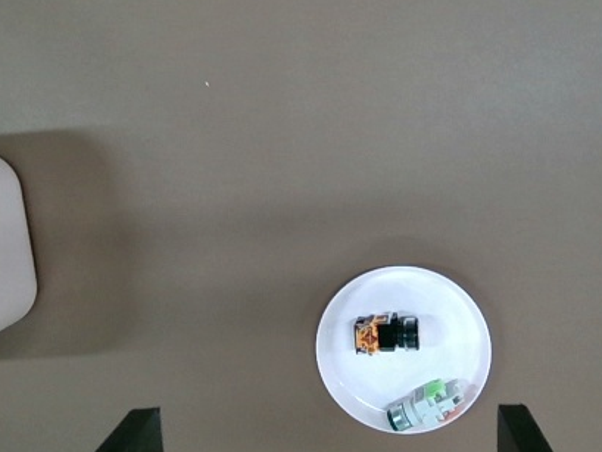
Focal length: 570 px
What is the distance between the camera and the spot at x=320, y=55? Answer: Approx. 58.2 centimeters.
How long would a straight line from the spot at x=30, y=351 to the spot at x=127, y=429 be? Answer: Approx. 63.5 centimeters.
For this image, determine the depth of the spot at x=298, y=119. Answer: Approx. 59.7 centimeters.
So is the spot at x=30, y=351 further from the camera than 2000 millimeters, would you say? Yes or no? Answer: No.
